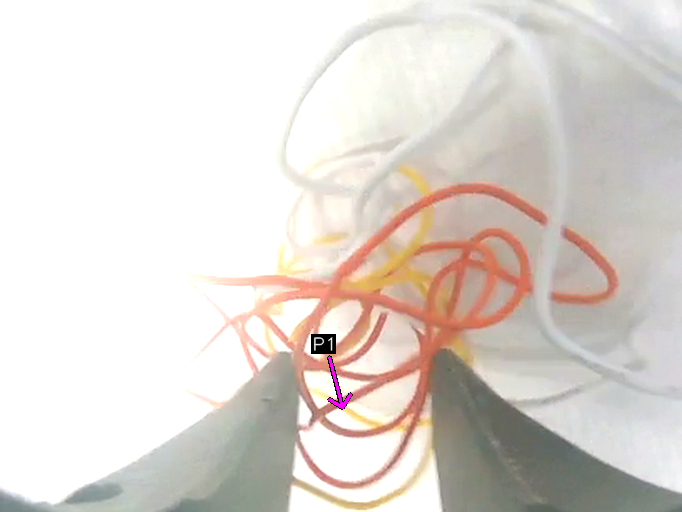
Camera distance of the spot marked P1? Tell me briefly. Depth: 18.3 cm.
